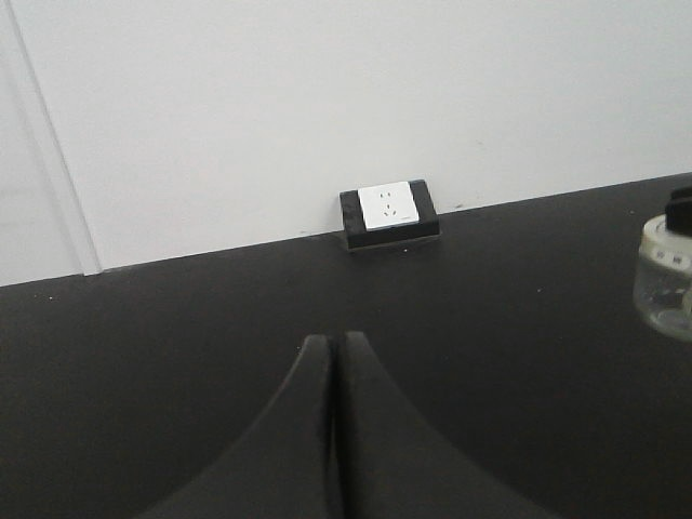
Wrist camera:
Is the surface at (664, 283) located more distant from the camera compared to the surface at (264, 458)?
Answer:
Yes.
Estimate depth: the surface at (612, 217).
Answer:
~31.3 inches.
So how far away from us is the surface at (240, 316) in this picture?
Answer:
~26.7 inches.
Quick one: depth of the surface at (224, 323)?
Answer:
~26.3 inches.
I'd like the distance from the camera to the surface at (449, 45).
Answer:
~32.1 inches.
